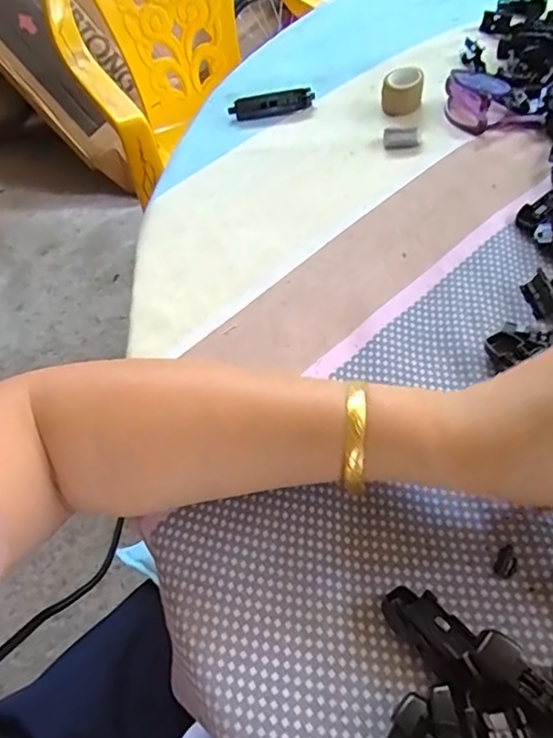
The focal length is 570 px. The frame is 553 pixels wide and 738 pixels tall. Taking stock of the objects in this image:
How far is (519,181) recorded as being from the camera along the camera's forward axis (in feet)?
1.41

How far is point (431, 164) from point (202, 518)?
0.33 meters

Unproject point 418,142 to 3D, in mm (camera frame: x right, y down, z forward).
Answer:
(116, -184, 465)

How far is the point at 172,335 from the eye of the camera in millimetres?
374

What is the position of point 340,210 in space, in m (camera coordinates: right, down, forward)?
(0.047, -0.118, 0.427)

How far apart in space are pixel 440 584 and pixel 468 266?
0.21 meters

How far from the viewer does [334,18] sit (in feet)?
1.99

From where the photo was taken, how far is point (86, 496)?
280mm

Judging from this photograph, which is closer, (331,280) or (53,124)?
(331,280)

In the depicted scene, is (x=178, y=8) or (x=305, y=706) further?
(x=178, y=8)

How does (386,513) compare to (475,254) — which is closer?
(386,513)

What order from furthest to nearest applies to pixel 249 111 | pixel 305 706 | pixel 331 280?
pixel 249 111 > pixel 331 280 > pixel 305 706

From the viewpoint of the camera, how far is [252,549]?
282 millimetres

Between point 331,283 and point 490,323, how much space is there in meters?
0.10

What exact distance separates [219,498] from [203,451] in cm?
3.1

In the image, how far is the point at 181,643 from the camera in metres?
0.26

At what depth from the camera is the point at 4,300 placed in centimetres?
162.1

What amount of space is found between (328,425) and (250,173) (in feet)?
0.92

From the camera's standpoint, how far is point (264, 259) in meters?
0.41

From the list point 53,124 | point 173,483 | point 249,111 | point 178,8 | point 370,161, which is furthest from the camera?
point 53,124

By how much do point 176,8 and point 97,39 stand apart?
0.71 metres

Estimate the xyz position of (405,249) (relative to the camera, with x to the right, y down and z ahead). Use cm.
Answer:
(8.9, -8.2, 39.5)

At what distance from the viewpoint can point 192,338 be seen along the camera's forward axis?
14.68 inches
